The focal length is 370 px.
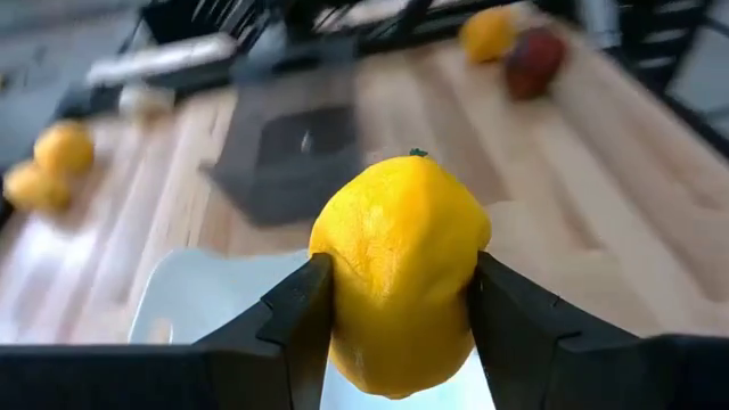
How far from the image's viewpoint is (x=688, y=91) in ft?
1.29

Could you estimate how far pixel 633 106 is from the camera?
1.272ft

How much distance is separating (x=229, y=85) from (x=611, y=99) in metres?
0.50

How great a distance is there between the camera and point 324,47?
50.8 centimetres

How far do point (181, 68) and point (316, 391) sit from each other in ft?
2.04

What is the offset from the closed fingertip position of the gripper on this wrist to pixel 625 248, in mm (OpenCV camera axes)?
(193, 13, 177)

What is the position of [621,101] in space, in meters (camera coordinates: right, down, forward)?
(0.276, -0.115, 0.396)

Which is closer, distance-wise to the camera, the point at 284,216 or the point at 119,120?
the point at 284,216

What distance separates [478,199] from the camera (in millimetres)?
339

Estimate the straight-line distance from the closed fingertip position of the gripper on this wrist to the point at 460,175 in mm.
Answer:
271

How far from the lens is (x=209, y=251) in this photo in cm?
34.7

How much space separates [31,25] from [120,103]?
4.54 metres

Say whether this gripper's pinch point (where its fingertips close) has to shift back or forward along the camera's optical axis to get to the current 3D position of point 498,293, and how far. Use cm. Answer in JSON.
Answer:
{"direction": "back", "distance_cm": 2.9}

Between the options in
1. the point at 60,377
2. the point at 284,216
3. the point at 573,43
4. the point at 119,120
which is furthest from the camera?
the point at 119,120

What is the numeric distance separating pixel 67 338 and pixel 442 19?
0.58 metres

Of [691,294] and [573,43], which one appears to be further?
[573,43]

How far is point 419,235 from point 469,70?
1.474 ft

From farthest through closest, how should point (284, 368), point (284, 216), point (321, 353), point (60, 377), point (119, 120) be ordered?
1. point (119, 120)
2. point (284, 216)
3. point (321, 353)
4. point (284, 368)
5. point (60, 377)

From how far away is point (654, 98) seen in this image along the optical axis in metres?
0.39

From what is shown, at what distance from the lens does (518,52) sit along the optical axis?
1.297 feet

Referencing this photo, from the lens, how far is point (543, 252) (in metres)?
0.29

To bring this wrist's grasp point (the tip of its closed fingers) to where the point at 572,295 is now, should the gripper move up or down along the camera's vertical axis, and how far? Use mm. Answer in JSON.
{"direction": "down", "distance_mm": 45}

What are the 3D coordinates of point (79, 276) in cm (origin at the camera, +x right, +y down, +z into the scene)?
(-27.8, 6.6, 35.2)

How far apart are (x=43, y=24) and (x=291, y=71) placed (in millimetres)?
4572

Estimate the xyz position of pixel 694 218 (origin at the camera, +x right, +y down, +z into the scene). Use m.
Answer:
(0.264, 0.008, 0.294)

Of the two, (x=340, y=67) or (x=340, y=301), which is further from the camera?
(x=340, y=67)

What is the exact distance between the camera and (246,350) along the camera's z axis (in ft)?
0.18
